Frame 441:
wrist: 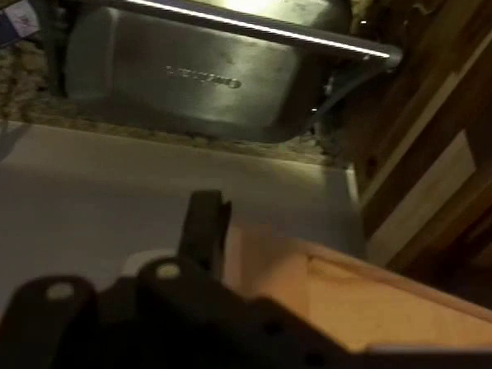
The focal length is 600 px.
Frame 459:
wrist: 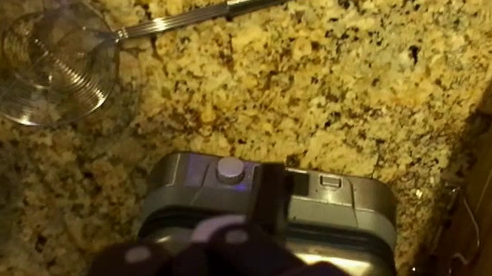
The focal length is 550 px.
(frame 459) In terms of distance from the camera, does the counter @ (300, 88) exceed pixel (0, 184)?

Nope.

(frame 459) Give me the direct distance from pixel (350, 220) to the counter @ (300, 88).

Approximately 16 centimetres.

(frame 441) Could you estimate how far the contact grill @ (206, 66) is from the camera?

Approximately 59 centimetres.

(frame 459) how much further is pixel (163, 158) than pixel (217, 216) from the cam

Approximately 10 centimetres.

